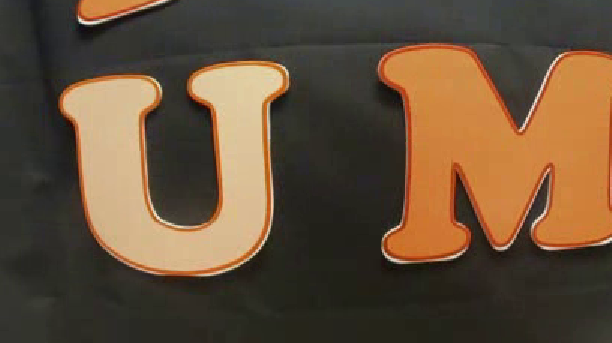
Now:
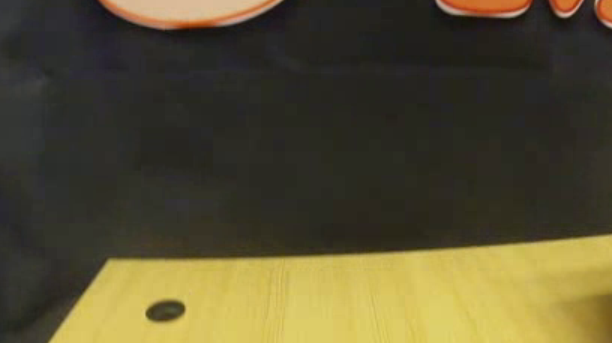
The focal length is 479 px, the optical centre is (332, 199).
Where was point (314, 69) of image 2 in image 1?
[282, 309]
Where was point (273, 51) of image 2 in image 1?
[247, 299]
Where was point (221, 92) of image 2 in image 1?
[204, 325]
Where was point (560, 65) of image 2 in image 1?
[503, 286]
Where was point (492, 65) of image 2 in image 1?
[439, 295]
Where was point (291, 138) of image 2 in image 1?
out of view
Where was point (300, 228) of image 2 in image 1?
out of view
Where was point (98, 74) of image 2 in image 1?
[99, 300]
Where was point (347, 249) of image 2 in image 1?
out of view
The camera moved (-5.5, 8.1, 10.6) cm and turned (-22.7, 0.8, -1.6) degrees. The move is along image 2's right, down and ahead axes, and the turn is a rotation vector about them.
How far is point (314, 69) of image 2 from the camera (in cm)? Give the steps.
Match in image 1: (282, 309)
Lens distortion: too large to triangulate
Depth: about 52.7 cm
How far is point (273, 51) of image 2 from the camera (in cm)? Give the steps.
Match in image 1: (247, 299)
Lens distortion: too large to triangulate
Depth: about 51.4 cm
